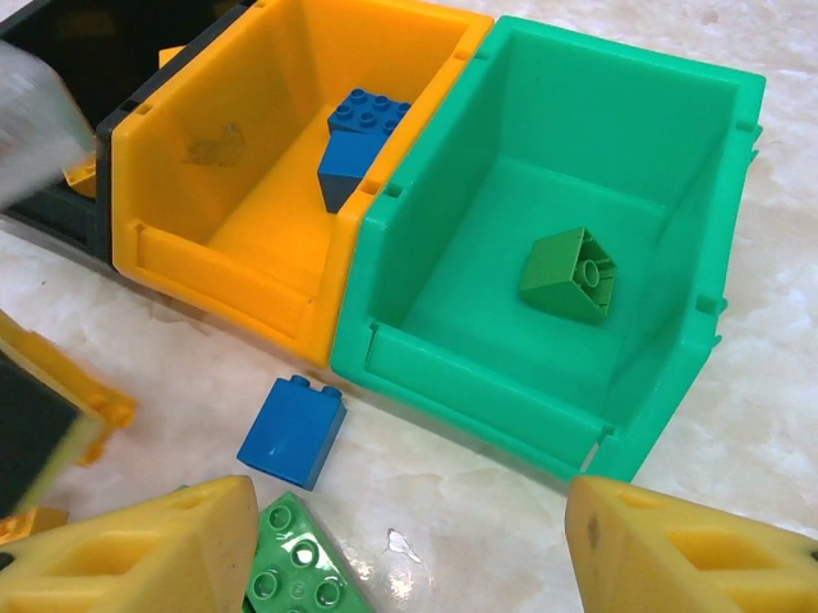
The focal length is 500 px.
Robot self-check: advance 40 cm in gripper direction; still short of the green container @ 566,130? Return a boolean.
false

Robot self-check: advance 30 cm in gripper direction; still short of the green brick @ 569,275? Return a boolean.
false

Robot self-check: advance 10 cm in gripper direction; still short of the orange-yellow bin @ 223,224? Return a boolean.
true

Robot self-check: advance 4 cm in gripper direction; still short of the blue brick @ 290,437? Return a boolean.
true

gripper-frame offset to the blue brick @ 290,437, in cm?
The gripper should go 5.0 cm left, 6.6 cm down and 9.7 cm forward.

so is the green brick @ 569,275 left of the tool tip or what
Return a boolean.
false

